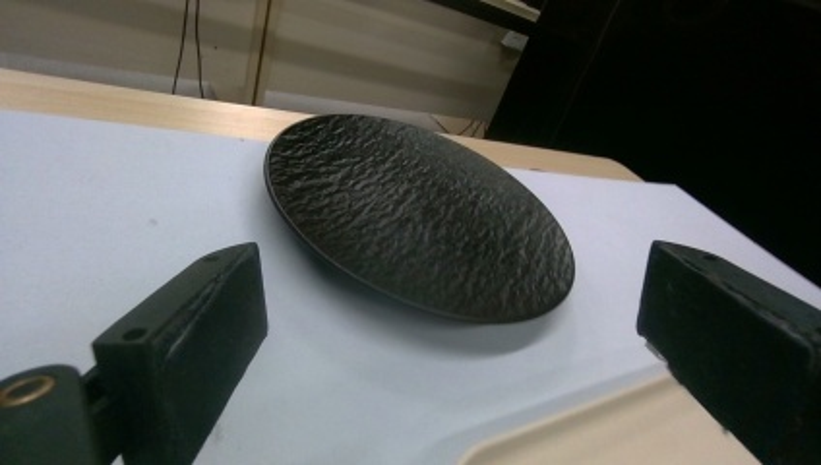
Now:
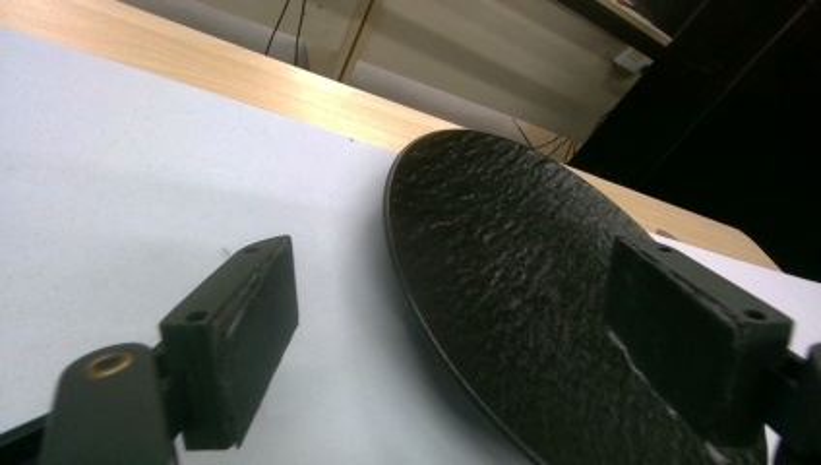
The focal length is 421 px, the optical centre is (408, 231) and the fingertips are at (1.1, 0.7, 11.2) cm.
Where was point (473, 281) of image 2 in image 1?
[346, 213]
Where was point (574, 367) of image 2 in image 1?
[430, 255]
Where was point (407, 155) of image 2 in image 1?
[281, 138]
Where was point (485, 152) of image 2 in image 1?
[351, 128]
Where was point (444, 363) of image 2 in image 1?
[333, 266]
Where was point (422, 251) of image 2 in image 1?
[300, 197]
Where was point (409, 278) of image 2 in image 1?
[291, 214]
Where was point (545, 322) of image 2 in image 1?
[408, 232]
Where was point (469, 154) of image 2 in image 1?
[337, 132]
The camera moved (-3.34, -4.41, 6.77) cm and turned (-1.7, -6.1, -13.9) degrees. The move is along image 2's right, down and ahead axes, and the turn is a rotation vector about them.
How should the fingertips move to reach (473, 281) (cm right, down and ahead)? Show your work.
In image 1: (346, 213)
Lens distortion: small
Corrected for the turn = (346, 213) rotated by (1.7, 6.1, 13.9) degrees = (398, 192)
Parallax in y = 192 − 281 = -89 px
Pixels from centre = 192 − 231 = -39 px
Depth = (focal length × move down − pixels from centre × move ahead) / parallax = (421 × (-4.41) − (-39) × 6.77) / (-89) = (-1856.61 − (-264.03)) / (-89) = -1592.58 / (-89) = 17.9 cm
Right of the camera = (x − centre x) × depth / focal length = (473 − 408) × 17.9 / 421 = 2.8 cm
Down from the camera = (y − centre y) × depth / focal length = (281 − 231) × 17.9 / 421 = 2.1 cm
From the fingertips = (right, down, depth) − fingertips = (2.8, 2.1, 17.9) − (1.1, 0.7, 11.2) = (1.7, 1.4, 6.7) cm
Between the fingers? no
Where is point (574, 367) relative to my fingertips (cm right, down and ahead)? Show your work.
In image 1: (430, 255)
Lens distortion: small
Corrected for the turn = (430, 255) rotated by (1.7, 6.1, 13.9) degrees = (470, 253)
Parallax in y = 253 − 367 = -114 px
Pixels from centre = 253 − 231 = 22 px
Depth = (focal length × move down − pixels from centre × move ahead) / parallax = (421 × (-4.41) − 22 × 6.77) / (-114) = (-1856.61 − 148.94) / (-114) = -2005.55 / (-114) = 17.6 cm
Right of the camera = (x − centre x) × depth / focal length = (574 − 408) × 17.6 / 421 = 6.9 cm
Down from the camera = (y − centre y) × depth / focal length = (367 − 231) × 17.6 / 421 = 5.7 cm
From the fingertips = (right, down, depth) − fingertips = (6.9, 5.7, 17.6) − (1.1, 0.7, 11.2) = (5.8, 5.0, 6.4) cm
Between the fingers? no
